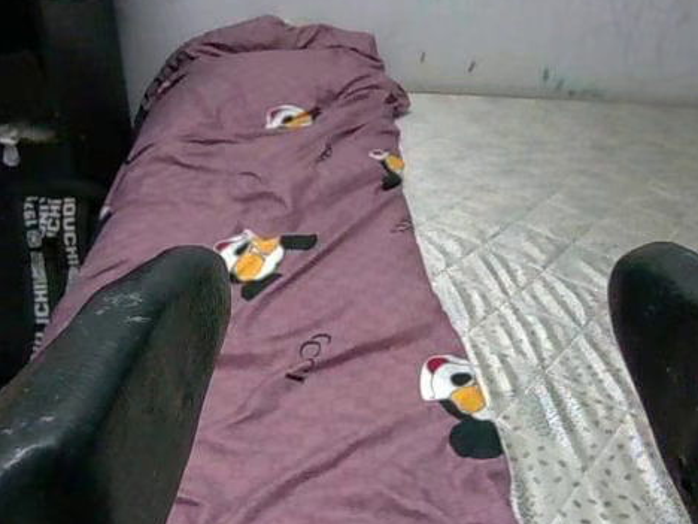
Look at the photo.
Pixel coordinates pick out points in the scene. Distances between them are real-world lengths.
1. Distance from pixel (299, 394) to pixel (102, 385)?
approx. 51.4 cm
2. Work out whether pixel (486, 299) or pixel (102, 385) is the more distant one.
pixel (486, 299)
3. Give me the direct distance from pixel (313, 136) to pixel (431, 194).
approx. 22.9 cm
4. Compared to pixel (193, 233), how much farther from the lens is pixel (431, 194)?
approx. 15.8 cm
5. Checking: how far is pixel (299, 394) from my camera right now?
approx. 56.6 cm
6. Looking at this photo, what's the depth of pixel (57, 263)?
approx. 106.8 cm
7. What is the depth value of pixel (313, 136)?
approx. 102.5 cm
